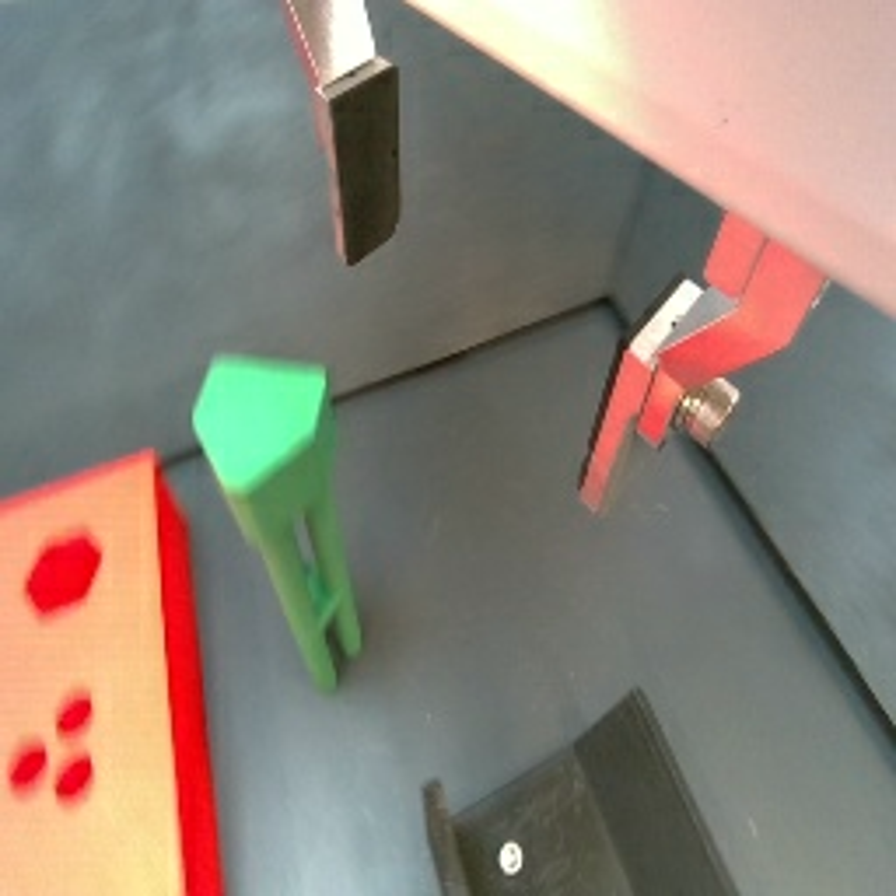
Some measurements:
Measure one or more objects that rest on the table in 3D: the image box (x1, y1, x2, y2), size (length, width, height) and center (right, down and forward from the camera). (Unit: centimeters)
- green plastic peg: [192, 357, 360, 690]; [7.9, 4.1, 15.2]; [-7.4, 2.2, 24.5] cm

